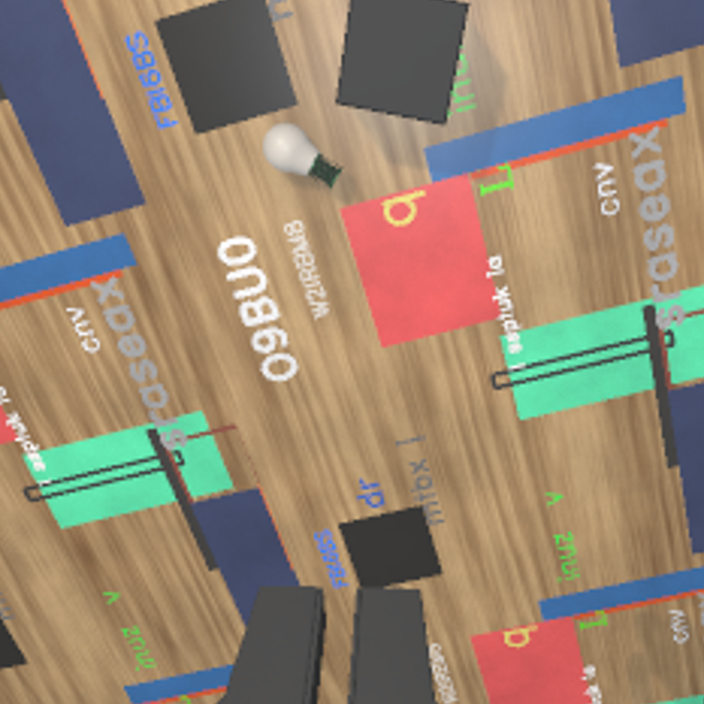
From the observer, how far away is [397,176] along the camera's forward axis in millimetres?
412

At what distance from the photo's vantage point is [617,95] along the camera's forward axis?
38.8cm

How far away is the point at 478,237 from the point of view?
42.0cm

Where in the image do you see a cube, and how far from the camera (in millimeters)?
(400, 52), 343 millimeters

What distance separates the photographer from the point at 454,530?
48.8 cm

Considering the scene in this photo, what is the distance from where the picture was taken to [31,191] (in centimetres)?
43.2

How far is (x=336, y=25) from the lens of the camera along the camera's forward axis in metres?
0.389

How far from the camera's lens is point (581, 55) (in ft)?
1.257

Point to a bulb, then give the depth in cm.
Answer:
(297, 155), 39.1 cm
